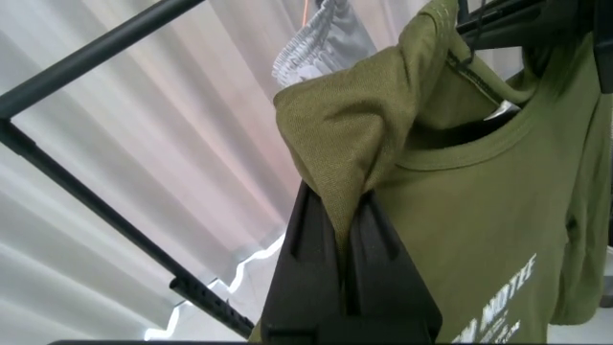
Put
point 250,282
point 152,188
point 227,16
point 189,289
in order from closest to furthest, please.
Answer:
1. point 189,289
2. point 227,16
3. point 152,188
4. point 250,282

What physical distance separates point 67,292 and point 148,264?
30.9cm

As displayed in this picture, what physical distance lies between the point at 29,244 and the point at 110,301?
41.0 cm

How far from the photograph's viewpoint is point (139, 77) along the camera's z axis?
100.7 centimetres

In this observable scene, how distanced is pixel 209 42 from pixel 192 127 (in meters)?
0.31

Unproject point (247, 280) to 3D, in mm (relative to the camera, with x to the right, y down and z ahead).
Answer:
(-276, 519, 1529)

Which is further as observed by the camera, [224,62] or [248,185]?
[248,185]

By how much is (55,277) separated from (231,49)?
1110mm

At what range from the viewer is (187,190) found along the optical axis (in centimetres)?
127.8

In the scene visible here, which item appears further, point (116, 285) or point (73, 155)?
point (116, 285)

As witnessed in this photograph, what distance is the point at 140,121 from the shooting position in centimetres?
107.6

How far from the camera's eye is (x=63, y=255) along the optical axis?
47.13 inches

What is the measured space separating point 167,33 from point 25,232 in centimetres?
86.9

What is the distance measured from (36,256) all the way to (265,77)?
3.540 feet

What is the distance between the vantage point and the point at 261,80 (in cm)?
115.7

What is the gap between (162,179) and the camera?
1.22 metres

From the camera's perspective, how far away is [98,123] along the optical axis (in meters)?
1.02

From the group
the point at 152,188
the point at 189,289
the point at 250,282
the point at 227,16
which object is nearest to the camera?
the point at 189,289

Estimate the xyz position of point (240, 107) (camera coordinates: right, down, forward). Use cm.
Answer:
(-23.9, -25.5, 118.3)

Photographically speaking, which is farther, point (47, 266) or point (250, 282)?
point (250, 282)

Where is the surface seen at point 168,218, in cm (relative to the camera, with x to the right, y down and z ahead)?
(-56.4, 18.0, 129.1)

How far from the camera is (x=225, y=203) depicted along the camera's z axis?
4.528 feet

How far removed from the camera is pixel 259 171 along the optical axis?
1349mm
